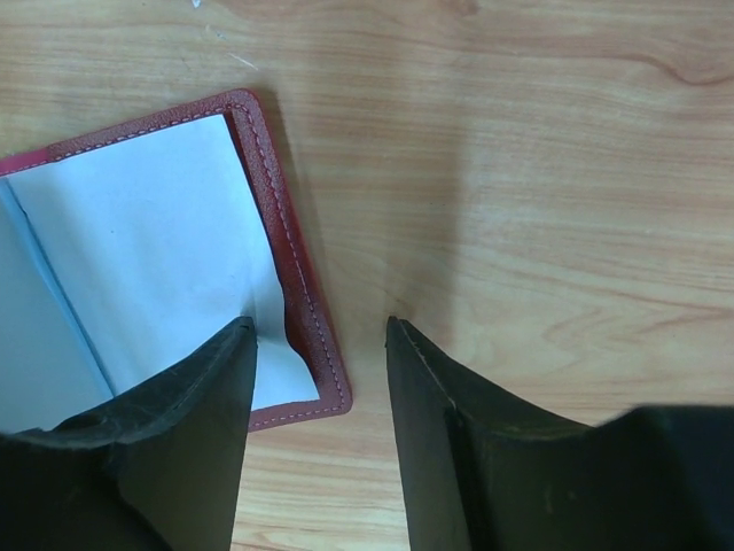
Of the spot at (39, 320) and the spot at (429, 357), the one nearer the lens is the spot at (429, 357).
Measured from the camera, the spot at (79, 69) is 12.2 cm away.
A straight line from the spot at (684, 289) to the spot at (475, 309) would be 5.8 cm long.
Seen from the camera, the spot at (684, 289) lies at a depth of 14.7 cm.
